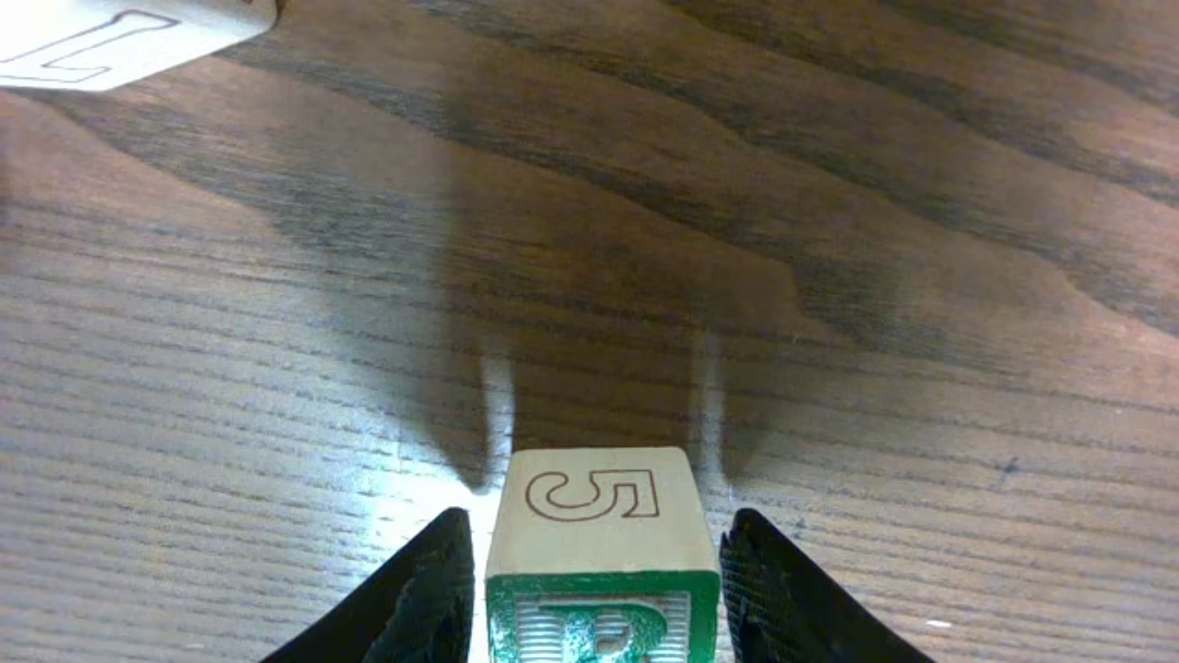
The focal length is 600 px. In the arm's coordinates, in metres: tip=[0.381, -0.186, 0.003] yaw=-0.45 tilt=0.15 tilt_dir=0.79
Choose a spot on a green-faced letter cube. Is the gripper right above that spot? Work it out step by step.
Green-faced letter cube: at (594, 536)
Where the gripper would land: (587, 543)
Gap right in the image: about 0.001 m
Gap up in the image: about 0.010 m
Image right, in the arm's axes = (cos(yaw), sin(yaw)) = (cos(-0.45), sin(-0.45)) = (0.900, -0.435)
Image up, in the arm's axes = (-sin(yaw), cos(yaw)) = (0.435, 0.900)
Move = gap right * image right + gap up * image up = 0.001 * (0.900, -0.435) + 0.010 * (0.435, 0.900) = (0.005, 0.009) m
Target = tip + move = (0.381, -0.186) + (0.005, 0.009) = (0.386, -0.177) m
Length of the move = sqrt(0.005^2 + 0.009^2) = 0.010 m
Lined up (within 0.02 m)? 0.010 < 0.02, so yes
